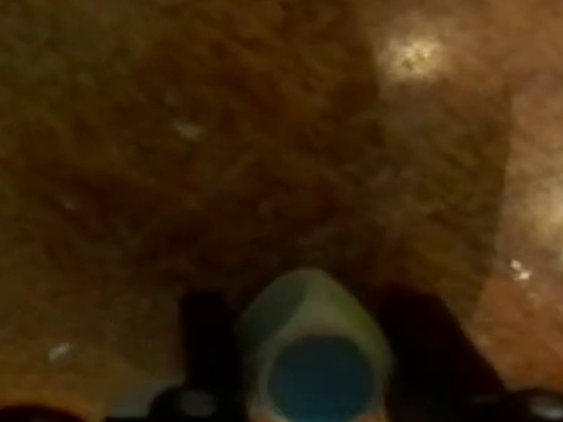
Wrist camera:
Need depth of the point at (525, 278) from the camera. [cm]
17.6 centimeters
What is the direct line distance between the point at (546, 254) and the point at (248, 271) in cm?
4.7 centimeters
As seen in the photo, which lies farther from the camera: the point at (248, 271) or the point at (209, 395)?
the point at (248, 271)
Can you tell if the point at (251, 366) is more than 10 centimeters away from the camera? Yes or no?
yes
